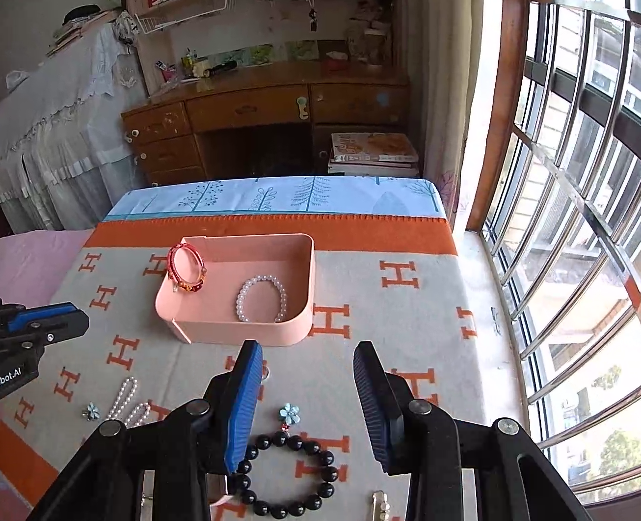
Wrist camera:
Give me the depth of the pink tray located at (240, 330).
about 29.4 cm
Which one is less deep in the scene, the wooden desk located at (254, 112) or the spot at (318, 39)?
the wooden desk located at (254, 112)
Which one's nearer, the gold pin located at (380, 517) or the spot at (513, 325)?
the gold pin located at (380, 517)
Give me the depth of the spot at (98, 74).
about 91.0 cm
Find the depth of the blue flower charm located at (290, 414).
about 25.4 cm
